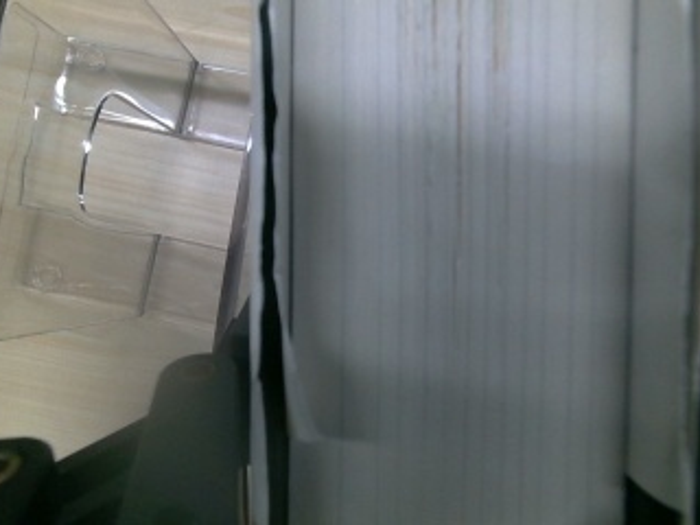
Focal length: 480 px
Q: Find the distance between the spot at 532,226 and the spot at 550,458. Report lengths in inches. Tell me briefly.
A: Close to 1.3 inches.
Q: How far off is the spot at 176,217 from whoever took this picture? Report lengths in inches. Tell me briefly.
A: Around 10.4 inches.
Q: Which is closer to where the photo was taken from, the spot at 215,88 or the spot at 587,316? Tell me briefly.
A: the spot at 587,316
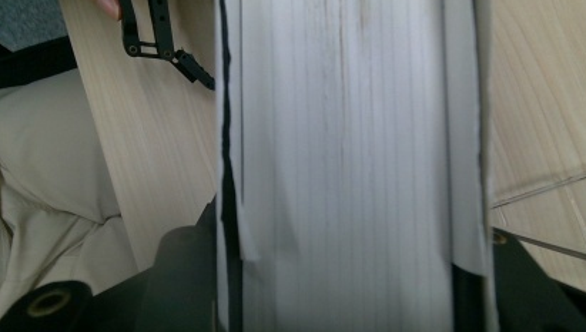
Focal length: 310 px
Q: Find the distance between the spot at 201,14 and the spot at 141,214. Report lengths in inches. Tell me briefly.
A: Close to 7.0 inches.
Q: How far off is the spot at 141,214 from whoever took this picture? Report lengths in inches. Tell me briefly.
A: Around 10.1 inches.
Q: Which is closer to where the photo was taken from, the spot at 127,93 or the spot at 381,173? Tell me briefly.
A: the spot at 381,173
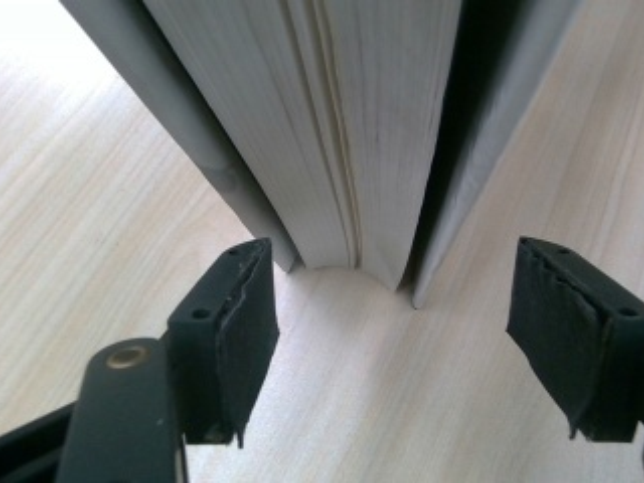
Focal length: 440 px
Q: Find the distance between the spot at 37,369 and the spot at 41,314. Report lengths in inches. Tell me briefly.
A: Close to 1.0 inches.
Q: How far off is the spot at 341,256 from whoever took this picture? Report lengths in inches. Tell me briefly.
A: Around 7.2 inches.
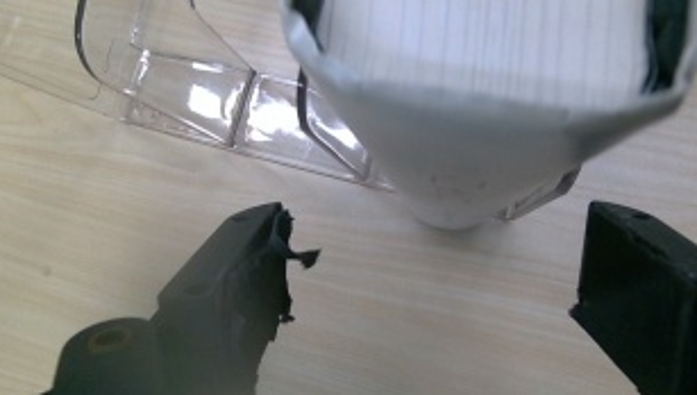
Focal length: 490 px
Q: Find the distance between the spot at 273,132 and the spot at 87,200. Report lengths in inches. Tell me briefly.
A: Close to 4.8 inches.
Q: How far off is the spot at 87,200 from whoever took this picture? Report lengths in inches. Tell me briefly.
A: Around 12.2 inches.
